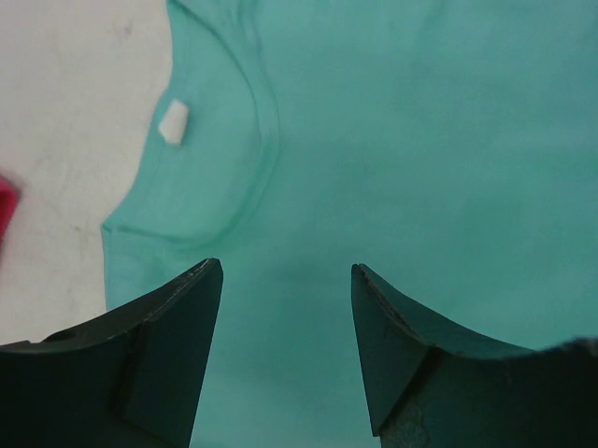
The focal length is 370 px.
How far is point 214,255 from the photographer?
0.856ft

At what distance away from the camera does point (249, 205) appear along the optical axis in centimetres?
26.3

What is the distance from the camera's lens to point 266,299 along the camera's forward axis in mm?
263

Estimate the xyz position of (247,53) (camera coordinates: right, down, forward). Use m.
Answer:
(-0.036, -0.126, 0.263)

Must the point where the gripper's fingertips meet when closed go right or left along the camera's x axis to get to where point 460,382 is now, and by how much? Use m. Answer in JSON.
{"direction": "right", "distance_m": 0.027}

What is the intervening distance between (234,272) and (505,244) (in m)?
0.20

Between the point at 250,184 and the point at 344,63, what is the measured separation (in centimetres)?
11.2

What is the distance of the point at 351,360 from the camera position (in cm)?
26.5

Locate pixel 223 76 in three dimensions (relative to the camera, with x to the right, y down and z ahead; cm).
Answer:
(-5.3, -10.9, 26.2)

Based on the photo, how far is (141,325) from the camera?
8.2 cm

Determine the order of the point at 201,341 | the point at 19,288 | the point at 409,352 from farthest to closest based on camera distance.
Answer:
the point at 19,288 → the point at 201,341 → the point at 409,352

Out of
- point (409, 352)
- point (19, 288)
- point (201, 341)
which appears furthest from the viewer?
point (19, 288)

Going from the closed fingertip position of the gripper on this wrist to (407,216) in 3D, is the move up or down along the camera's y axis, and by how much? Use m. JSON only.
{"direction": "up", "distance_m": 0.026}

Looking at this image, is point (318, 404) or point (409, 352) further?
point (318, 404)

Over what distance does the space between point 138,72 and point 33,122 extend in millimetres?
81

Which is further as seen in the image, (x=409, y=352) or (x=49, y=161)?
(x=49, y=161)

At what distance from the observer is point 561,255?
276 mm

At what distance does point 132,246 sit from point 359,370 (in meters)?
0.18

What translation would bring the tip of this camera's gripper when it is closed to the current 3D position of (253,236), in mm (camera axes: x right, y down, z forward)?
(-26, -11, 113)

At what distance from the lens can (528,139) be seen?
0.904ft

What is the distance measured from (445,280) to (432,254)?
0.071 ft

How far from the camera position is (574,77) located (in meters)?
0.28

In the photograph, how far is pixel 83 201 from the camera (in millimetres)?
256

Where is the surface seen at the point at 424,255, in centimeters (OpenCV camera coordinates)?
(9.4, 2.0, 26.9)

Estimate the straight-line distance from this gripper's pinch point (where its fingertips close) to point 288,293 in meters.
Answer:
0.12

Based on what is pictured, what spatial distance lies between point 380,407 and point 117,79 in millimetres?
268

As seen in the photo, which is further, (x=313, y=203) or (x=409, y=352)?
(x=313, y=203)
